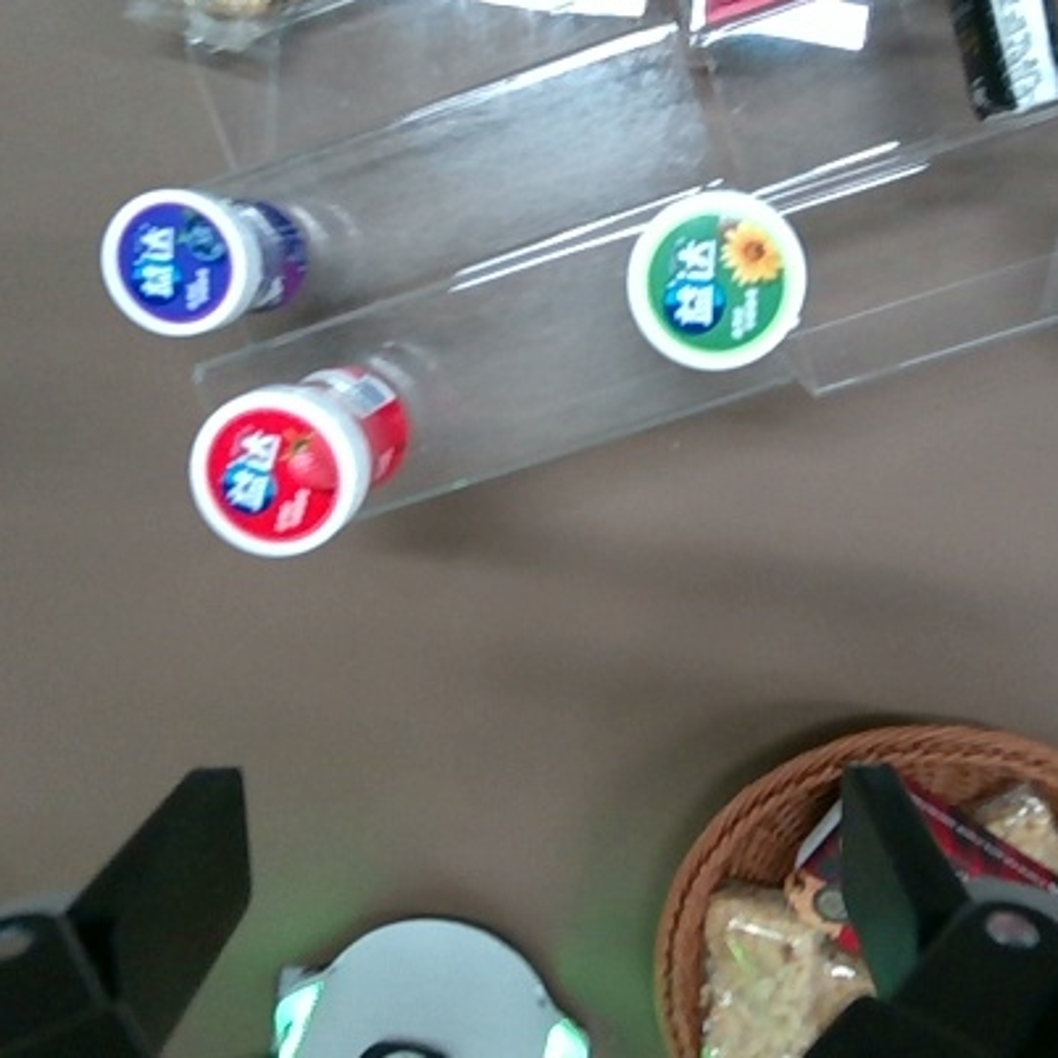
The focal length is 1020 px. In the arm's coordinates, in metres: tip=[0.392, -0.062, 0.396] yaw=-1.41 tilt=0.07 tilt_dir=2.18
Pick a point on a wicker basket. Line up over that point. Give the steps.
Wicker basket: pixel (748, 846)
Where the gripper would land: (646, 409)
Gap right in the picture ~ 0.052 m
Gap up in the picture ~ -0.240 m
Picture right, in the arm's axes = (cos(yaw), sin(yaw)) = (cos(-1.41), sin(-1.41)) = (0.160, -0.987)
Picture up, in the arm's axes = (-sin(yaw), cos(yaw)) = (0.987, 0.160)
Move = gap right * picture right + gap up * picture up = 0.052 * (0.160, -0.987) + (-0.240) * (0.987, 0.160) = (-0.229, -0.090) m
New position = tip + move = (0.392, -0.062) + (-0.229, -0.090) = (0.163, -0.152) m
Distance to move = sqrt((-0.229)**2 + (-0.090)**2) = 0.246 m
Already lined up (within 0.02 m)? 0.246 >= 0.02, so no
